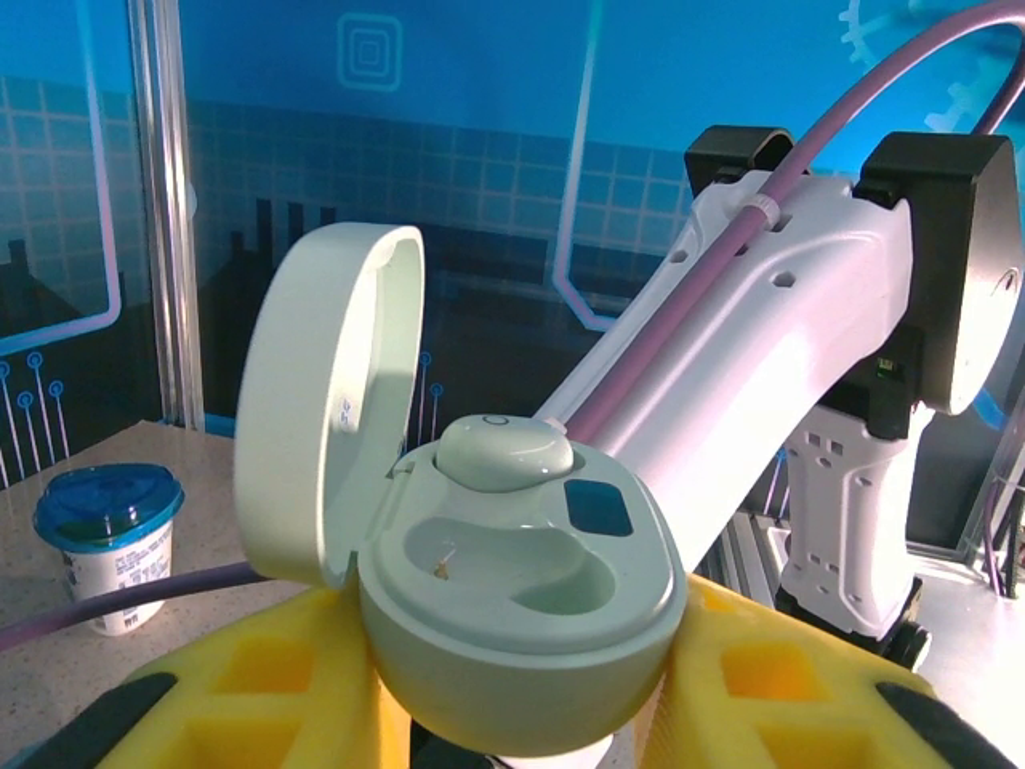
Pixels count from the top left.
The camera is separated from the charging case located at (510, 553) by 86 millimeters.
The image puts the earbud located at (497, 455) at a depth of 96 millimeters.
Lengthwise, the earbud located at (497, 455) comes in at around 22 millimeters.
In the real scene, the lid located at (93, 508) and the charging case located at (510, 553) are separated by 479 millimeters, point to point.
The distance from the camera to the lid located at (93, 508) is 449 millimeters.
